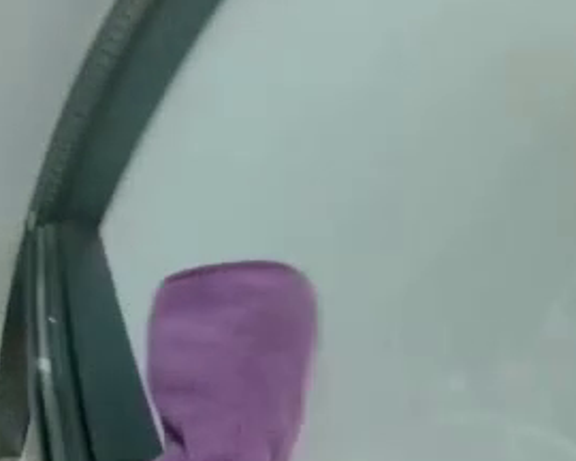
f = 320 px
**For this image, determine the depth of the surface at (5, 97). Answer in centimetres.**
30.2 centimetres

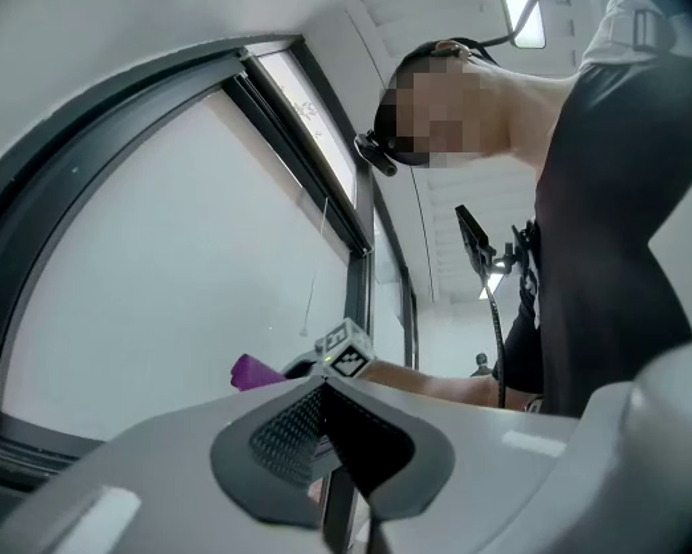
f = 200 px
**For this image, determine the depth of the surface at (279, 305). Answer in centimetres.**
46.4 centimetres

